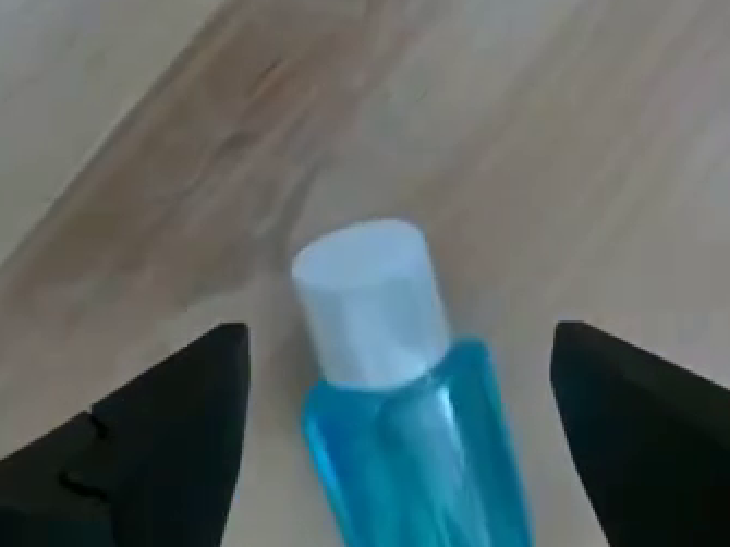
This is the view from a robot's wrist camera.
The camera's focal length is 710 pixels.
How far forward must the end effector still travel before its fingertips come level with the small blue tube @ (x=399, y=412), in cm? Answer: approximately 1.0 cm
